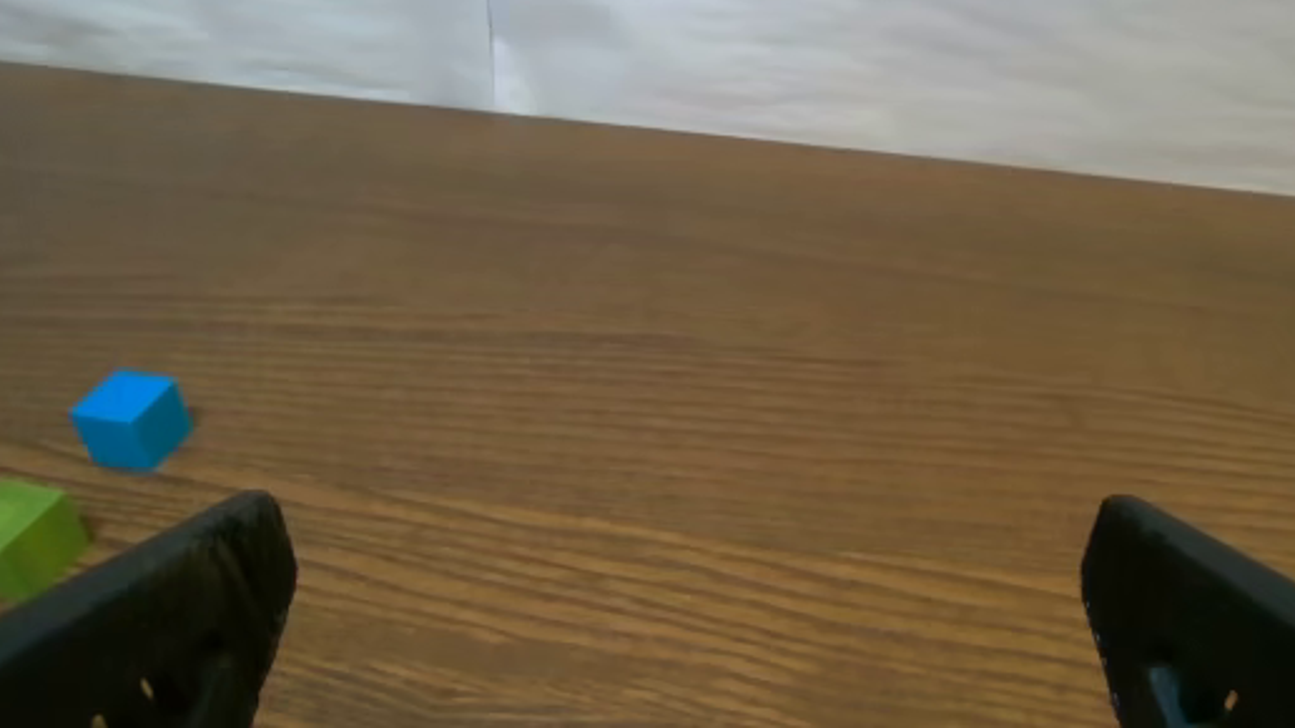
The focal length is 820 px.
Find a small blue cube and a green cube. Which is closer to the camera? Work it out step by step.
Small blue cube: pixel (129, 417), depth ≈ 31.3 cm
Green cube: pixel (13, 538), depth ≈ 26.0 cm
Compare the depths: 26.0 < 31.3
Answer: green cube
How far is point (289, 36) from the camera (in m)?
0.641
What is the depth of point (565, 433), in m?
0.353
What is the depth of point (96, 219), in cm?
48.0
